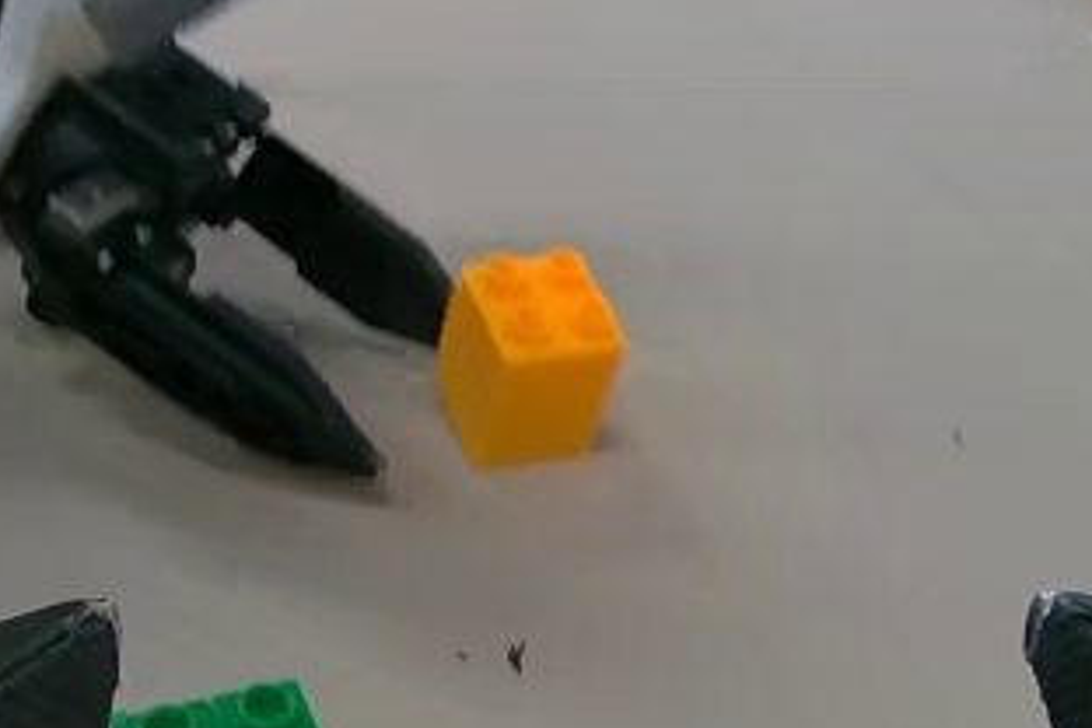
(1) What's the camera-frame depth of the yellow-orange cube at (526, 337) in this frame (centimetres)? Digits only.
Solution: 30.2
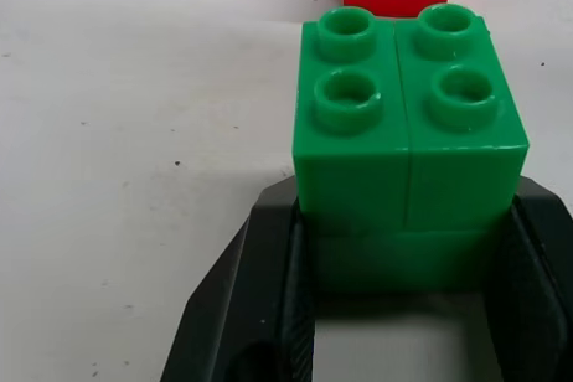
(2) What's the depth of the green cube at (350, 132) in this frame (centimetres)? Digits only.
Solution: 7.1
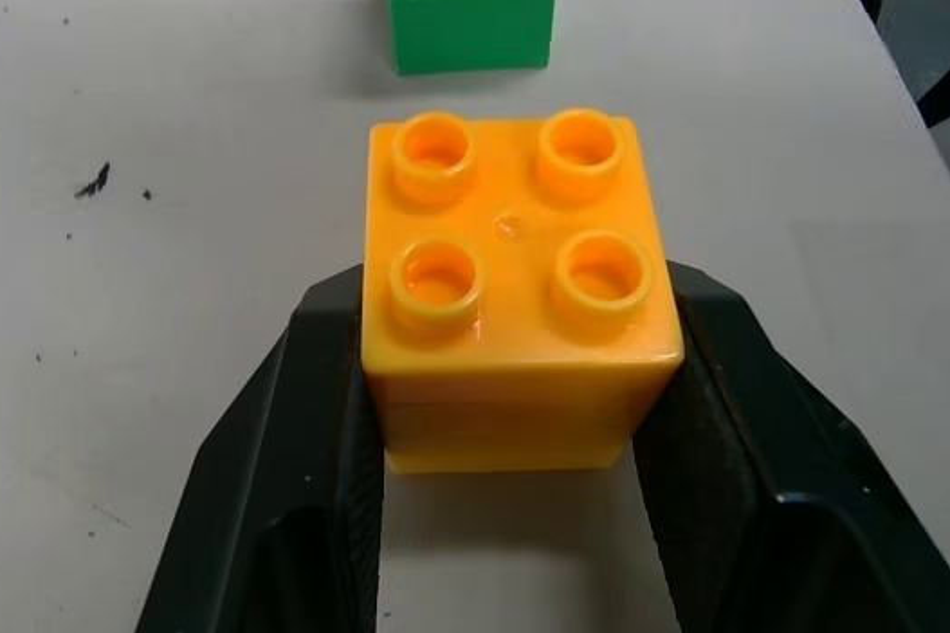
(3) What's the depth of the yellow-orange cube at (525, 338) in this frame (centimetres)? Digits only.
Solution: 7.3
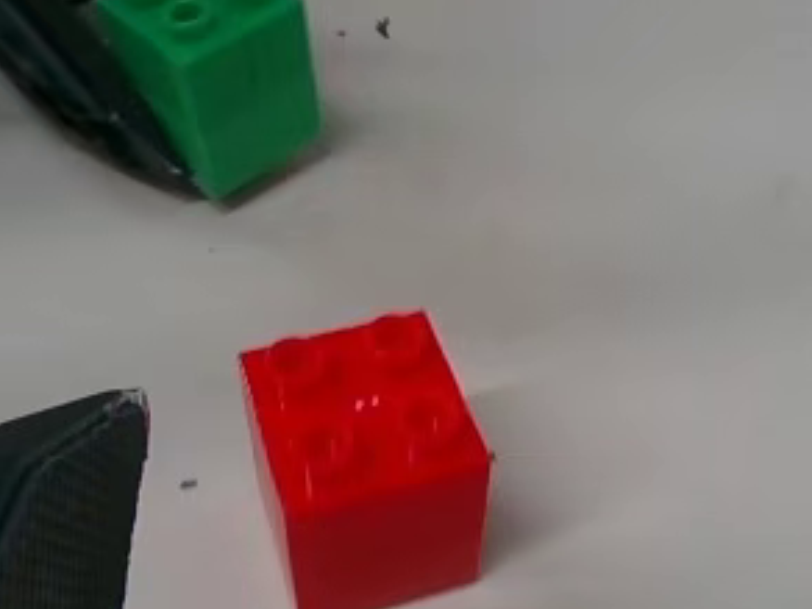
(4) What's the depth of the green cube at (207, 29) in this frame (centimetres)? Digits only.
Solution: 20.6
